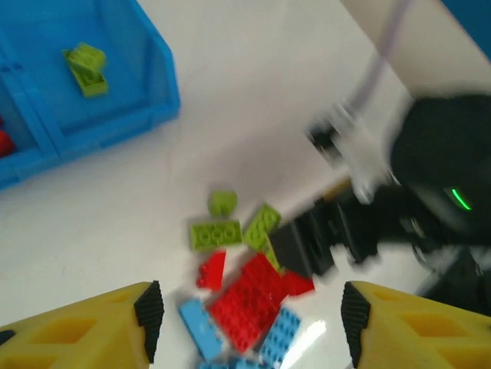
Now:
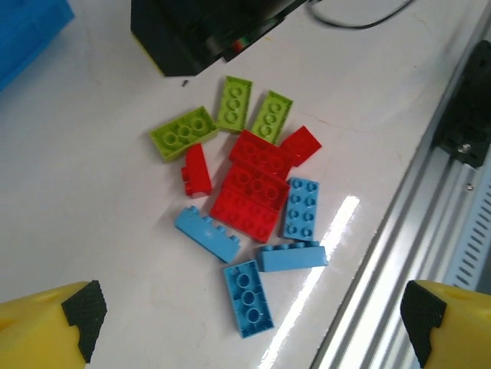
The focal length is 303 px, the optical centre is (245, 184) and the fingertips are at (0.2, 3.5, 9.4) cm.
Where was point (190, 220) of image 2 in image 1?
[192, 310]
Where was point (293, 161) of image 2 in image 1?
[289, 292]
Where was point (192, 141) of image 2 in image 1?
[219, 244]
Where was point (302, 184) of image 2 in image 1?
[289, 315]
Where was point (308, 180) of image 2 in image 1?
[295, 313]
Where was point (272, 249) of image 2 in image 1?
[245, 362]
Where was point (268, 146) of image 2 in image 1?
[274, 272]
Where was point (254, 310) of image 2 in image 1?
out of view
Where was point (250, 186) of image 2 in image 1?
[248, 300]
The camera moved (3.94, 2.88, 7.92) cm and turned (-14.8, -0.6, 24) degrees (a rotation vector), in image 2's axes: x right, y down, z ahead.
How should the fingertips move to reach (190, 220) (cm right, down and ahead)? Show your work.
Match in image 1: (192, 310)
Lens distortion: small
Without the rotation = (192, 310) rotated by (14.8, 0.6, -24) degrees = (235, 236)
Parallax in x = 235 - 190 = 45 px
Pixels from centre = 235 - 245 = -10 px
Depth = (focal length * move right - pixels from centre * move ahead) / parallax = (303 * 3.94 - (-10) * 7.92) / 45 = (1193.82 - (-79.2)) / 45 = 1273.02 / 45 = 28.3 cm
Right of the camera = (x - centre x) * depth / focal length = (190 - 245) * 28.3 / 303 = -5.1 cm
Down from the camera = (y - centre y) * depth / focal length = (220 - 184) * 28.3 / 303 = 3.4 cm
From the fingertips = (right, down, depth) - fingertips = (-5.1, 3.4, 28.3) - (0.2, 3.5, 9.4) = (-5.3, -0.1, 18.9) cm
Between the fingers? no
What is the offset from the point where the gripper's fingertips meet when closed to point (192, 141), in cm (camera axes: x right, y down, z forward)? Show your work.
Match in image 1: (219, 244)
Lens distortion: small
Without the rotation = (219, 244) rotated by (14.8, 0.6, -24) degrees = (233, 172)
Parallax in x = 233 - 192 = 41 px
Pixels from centre = 233 - 245 = -12 px
Depth = (focal length * move right - pixels from centre * move ahead) / parallax = (303 * 3.94 - (-12) * 7.92) / 41 = (1193.82 - (-95.04)) / 41 = 1288.86 / 41 = 31.4 cm
Right of the camera = (x - centre x) * depth / focal length = (192 - 245) * 31.4 / 303 = -5.5 cm
Down from the camera = (y - centre y) * depth / focal length = (141 - 184) * 31.4 / 303 = -4.5 cm
From the fingertips = (right, down, depth) - fingertips = (-5.5, -4.5, 31.4) - (0.2, 3.5, 9.4) = (-5.7, -8.0, 22.0) cm
Between the fingers? no
